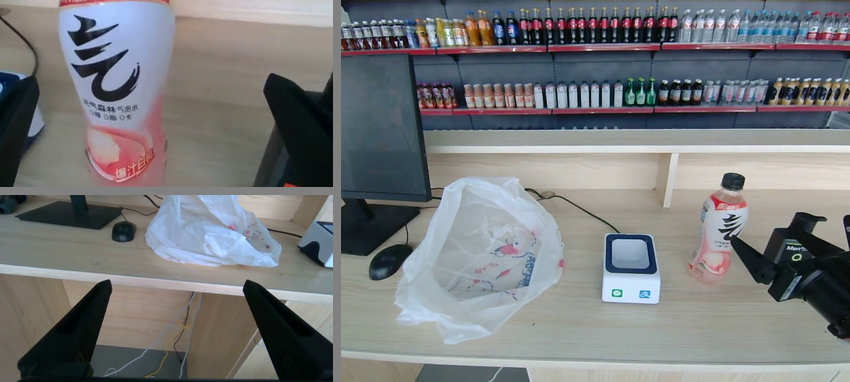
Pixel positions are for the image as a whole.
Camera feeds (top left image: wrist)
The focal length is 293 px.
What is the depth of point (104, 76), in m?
0.157
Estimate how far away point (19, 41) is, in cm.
44.0
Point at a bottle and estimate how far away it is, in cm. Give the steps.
Position in the image: (114, 69)
Edges: (65, 59), (170, 59)
Span in pixels = 170 − 65 = 105 px
Actual span ≈ 5.9 cm
Distance = focal length × actual span / span in pixels = 293 × 5.9 / 105 = 16.5 cm
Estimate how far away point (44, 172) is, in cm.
27.0
